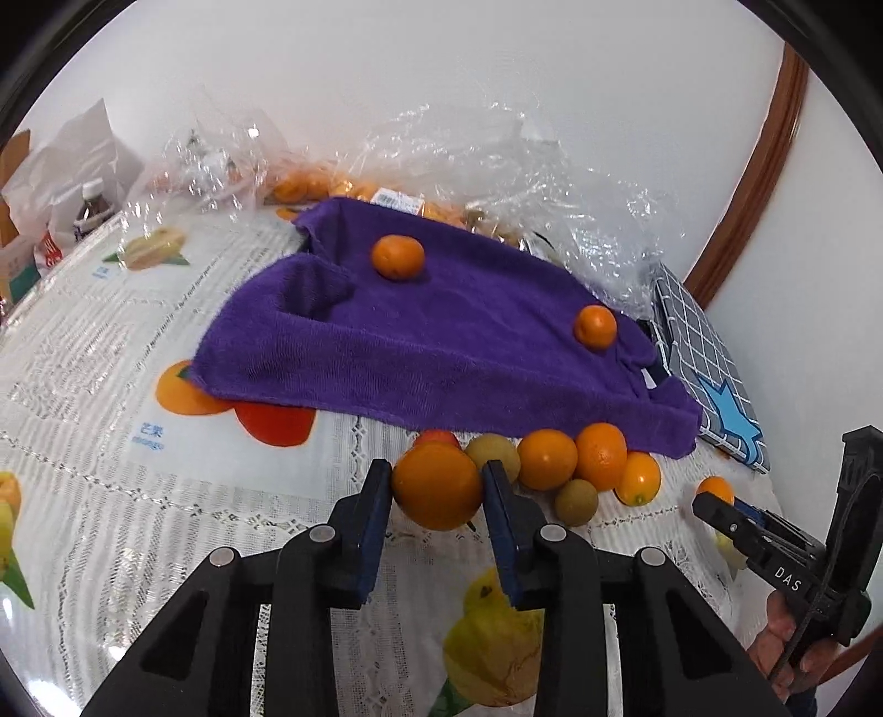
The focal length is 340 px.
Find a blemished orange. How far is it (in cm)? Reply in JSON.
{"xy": [436, 481], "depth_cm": 10.5}
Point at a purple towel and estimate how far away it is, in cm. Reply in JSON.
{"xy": [473, 344], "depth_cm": 23.2}
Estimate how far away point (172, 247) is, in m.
0.20
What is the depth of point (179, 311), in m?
0.16
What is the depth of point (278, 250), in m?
0.24
